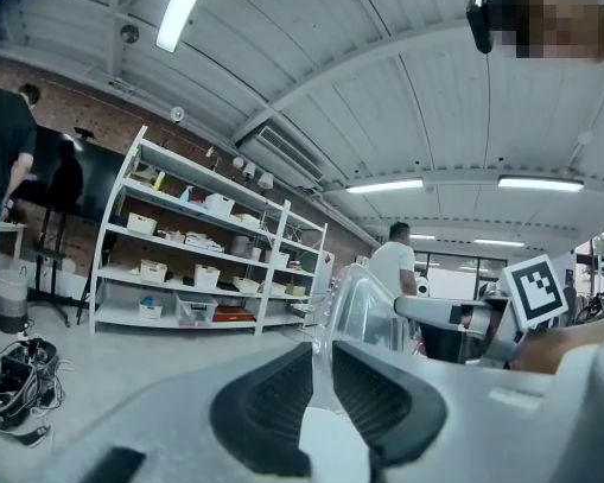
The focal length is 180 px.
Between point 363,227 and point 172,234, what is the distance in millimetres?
5220

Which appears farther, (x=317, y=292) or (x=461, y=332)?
(x=317, y=292)

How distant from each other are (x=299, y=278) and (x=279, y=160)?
7.357 feet

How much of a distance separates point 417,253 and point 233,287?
6237mm

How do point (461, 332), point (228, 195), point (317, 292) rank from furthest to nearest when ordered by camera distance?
1. point (317, 292)
2. point (228, 195)
3. point (461, 332)

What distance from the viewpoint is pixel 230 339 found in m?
2.077

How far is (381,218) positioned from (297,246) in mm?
3076

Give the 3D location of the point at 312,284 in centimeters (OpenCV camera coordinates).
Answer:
(20.1, 82.0, 336.1)

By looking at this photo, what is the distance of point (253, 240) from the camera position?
312.8 cm

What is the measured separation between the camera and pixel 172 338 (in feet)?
5.400

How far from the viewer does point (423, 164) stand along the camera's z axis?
2401 mm

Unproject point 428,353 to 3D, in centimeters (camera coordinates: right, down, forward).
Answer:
(17.1, 15.1, 18.2)

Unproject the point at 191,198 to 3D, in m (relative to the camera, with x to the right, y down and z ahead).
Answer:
(-1.598, -0.632, 2.395)

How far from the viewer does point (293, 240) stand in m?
3.433

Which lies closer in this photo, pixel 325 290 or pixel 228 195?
pixel 228 195

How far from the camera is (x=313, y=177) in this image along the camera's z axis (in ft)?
10.342

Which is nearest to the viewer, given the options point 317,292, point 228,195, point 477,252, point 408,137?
point 408,137

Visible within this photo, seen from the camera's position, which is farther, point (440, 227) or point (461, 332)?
point (440, 227)

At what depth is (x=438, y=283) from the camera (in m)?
5.136

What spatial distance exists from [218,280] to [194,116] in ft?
8.933

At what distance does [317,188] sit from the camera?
368.6 centimetres

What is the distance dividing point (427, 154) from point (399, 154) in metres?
0.428

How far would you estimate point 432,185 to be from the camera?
2770 millimetres
